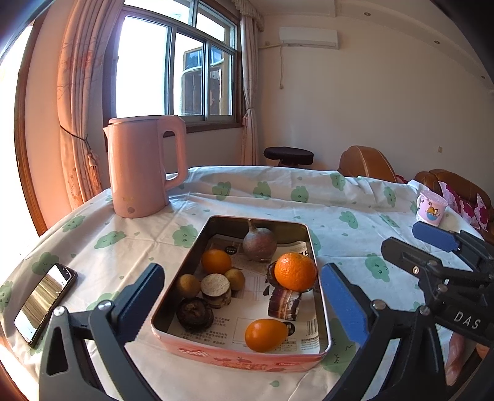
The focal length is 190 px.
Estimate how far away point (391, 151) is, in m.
1.86
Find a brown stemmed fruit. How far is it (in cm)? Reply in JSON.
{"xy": [259, 243], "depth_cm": 24.2}
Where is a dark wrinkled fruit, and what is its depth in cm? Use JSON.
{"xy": [194, 312], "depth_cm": 16.0}
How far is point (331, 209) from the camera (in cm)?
40.8
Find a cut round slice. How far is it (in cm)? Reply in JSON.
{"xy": [215, 285], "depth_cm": 18.6}
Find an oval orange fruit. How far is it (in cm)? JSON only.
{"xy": [265, 335], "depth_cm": 13.6}
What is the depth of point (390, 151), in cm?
186.8
